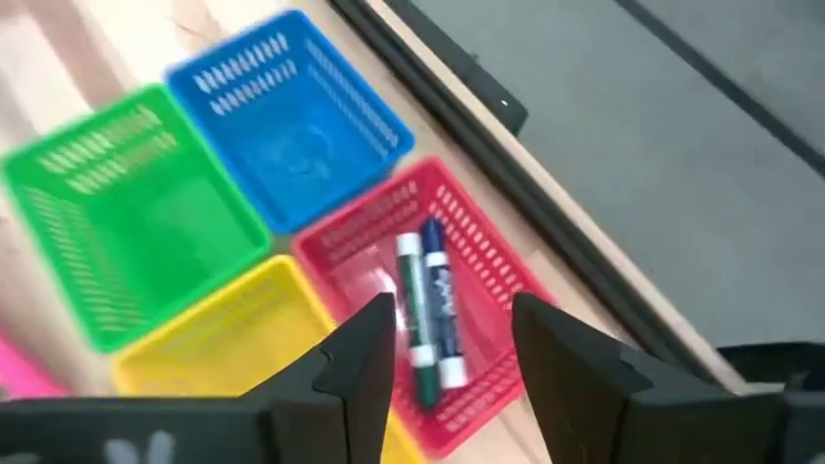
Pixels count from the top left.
Measured at the fingertips, my distance to the red tray located at (x=484, y=279) is eight inches.
